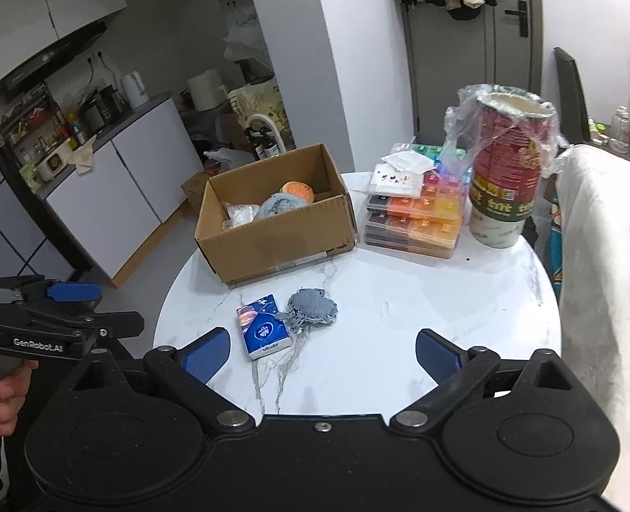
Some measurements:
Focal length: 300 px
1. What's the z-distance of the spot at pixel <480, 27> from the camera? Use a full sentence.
Seen from the camera, the spot at pixel <480, 27> lies at a depth of 109.7 centimetres.
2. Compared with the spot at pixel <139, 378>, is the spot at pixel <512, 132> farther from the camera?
yes
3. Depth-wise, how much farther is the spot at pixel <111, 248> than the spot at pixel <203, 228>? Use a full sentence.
Relative to the camera, the spot at pixel <111, 248> is deeper than the spot at pixel <203, 228> by 109.8 centimetres.
